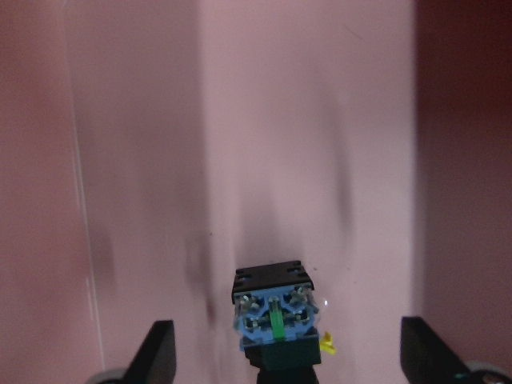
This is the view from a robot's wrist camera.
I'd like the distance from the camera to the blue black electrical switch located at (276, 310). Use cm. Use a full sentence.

From the look of it, the blue black electrical switch located at (276, 310) is 15.9 cm from the camera.

